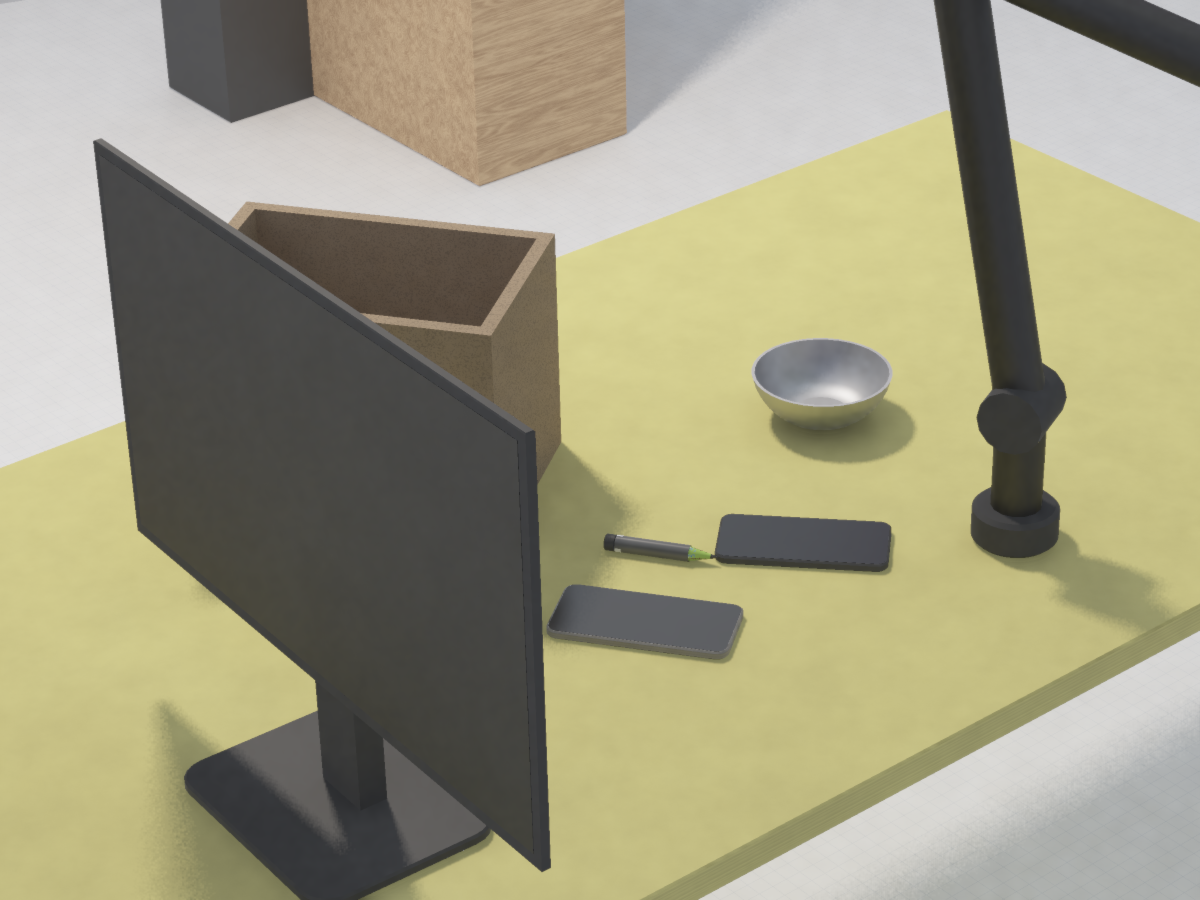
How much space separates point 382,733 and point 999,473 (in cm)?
67.6

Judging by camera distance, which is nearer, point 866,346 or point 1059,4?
point 1059,4

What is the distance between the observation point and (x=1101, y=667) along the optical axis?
2571 mm

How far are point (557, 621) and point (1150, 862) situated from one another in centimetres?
118.4

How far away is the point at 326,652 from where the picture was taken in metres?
2.319

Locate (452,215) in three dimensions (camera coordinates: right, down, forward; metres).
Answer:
(-0.243, -0.386, 5.023)

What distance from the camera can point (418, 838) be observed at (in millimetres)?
2355

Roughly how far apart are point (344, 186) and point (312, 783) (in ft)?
9.202

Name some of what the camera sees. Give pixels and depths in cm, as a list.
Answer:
- phone [803, 542]: 271.4 cm
- marker [654, 548]: 270.4 cm

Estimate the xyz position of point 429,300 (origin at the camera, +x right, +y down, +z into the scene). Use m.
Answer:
(-0.158, -0.139, 2.835)

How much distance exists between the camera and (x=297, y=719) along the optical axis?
2.494 meters

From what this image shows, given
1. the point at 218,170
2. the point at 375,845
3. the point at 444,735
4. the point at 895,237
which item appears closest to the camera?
the point at 444,735

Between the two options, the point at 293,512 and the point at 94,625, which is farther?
the point at 94,625

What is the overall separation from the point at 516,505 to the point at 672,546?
0.710 m

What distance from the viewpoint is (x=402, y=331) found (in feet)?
8.646

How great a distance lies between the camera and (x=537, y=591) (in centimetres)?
202.9

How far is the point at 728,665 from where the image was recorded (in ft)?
8.418

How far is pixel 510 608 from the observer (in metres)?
2.056
